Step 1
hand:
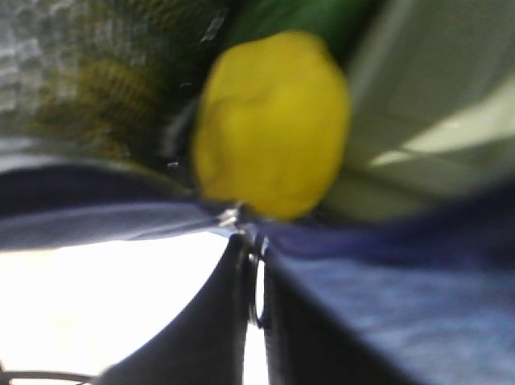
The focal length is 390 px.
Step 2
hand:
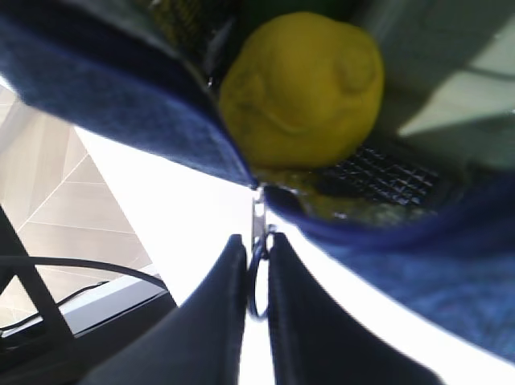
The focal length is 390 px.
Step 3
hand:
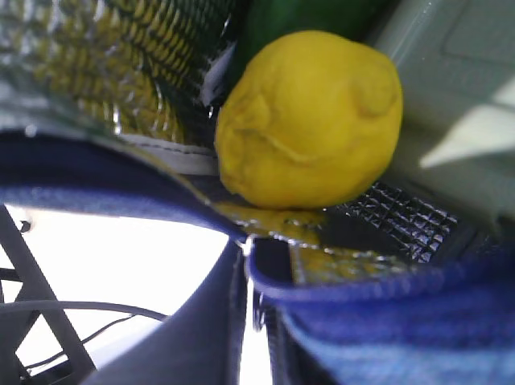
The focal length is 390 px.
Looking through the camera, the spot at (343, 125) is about 10.8 cm away.
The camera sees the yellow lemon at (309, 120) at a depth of 10.7 cm.
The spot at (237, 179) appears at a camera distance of 12.4 cm.
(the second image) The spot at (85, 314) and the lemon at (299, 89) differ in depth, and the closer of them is the lemon at (299, 89).
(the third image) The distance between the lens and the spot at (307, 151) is 11.1 cm.
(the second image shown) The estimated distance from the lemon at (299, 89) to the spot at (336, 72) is 1.3 cm.
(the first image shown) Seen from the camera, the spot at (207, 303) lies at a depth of 8.1 cm.
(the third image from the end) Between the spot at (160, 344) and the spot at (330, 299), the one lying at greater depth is the spot at (330, 299).
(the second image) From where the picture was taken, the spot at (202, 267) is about 24.3 cm away.
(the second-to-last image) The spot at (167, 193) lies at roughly 26.5 cm from the camera.
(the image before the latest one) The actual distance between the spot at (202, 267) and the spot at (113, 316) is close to 40.2 cm.
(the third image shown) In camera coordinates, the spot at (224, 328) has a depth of 7.3 cm.
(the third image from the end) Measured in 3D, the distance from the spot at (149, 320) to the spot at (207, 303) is 18.4 cm.
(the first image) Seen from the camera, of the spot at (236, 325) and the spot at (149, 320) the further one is the spot at (149, 320).
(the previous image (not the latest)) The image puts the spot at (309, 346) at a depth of 6.5 cm.
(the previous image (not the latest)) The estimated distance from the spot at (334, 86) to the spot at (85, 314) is 59.6 cm.
